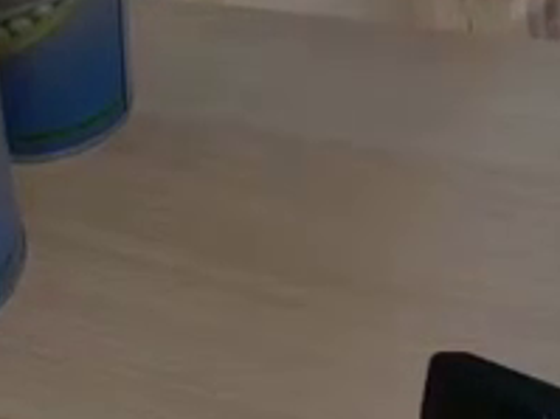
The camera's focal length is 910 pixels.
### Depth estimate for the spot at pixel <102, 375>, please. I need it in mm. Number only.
225

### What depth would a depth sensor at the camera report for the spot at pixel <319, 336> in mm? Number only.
241

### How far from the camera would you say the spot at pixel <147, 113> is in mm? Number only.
303

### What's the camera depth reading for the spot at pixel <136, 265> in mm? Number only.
252

